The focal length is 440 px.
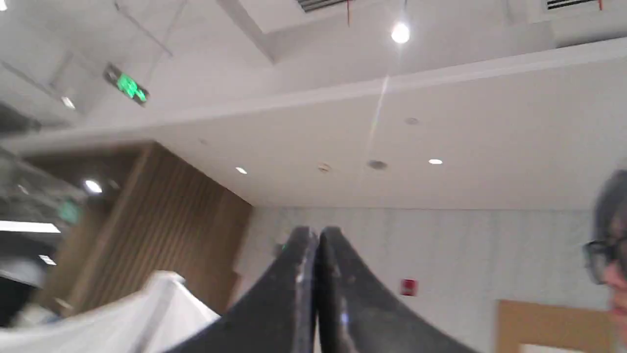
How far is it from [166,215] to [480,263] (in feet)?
6.404

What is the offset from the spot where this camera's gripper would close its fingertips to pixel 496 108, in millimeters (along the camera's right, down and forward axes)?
(679, -190, 1580)

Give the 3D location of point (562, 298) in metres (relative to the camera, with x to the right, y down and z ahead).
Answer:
(1.284, 0.776, 2.363)

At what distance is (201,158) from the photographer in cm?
270.8

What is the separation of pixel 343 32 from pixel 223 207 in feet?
5.598

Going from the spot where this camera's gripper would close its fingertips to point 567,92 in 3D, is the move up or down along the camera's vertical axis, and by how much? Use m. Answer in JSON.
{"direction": "up", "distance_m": 0.230}

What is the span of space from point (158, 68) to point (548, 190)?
2397 millimetres

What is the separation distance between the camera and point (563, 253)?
244.3cm

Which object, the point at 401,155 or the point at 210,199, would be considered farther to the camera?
the point at 210,199

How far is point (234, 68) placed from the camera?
8.292 ft

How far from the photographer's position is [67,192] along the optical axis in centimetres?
324.4

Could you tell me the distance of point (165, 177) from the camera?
9.423ft

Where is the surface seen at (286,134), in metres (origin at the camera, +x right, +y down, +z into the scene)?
(-0.156, -0.081, 2.224)

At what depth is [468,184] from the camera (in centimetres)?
229.5

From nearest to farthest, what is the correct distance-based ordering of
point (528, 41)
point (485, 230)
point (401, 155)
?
point (528, 41) < point (401, 155) < point (485, 230)

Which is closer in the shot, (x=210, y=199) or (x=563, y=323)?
(x=563, y=323)

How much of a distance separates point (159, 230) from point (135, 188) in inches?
12.51

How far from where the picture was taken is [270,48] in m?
2.488

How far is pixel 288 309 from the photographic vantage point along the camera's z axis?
7.5 cm

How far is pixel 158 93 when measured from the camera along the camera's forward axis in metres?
2.783

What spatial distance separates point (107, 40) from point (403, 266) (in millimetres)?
2374

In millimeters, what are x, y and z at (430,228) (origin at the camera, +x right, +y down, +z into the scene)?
(722, 500, 2869)

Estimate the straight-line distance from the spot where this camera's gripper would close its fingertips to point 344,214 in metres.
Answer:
3.140

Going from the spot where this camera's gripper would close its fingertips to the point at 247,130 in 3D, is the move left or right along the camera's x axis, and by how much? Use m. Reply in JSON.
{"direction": "left", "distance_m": 0.361}

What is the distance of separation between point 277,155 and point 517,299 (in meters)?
1.531

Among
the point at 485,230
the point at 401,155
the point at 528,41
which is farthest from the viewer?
the point at 485,230

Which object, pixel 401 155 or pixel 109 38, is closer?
pixel 401 155
